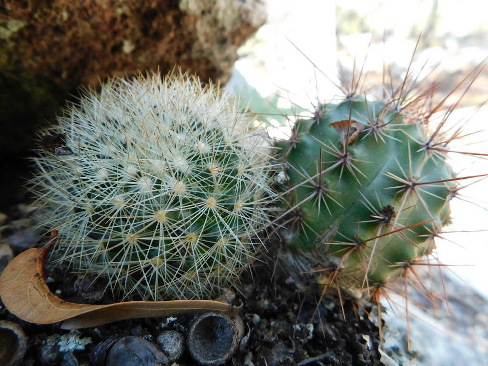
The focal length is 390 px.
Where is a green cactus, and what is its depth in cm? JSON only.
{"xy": [156, 187], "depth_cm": 8.1}
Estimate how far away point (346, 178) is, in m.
0.085
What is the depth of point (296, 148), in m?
0.095
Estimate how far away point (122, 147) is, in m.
0.083
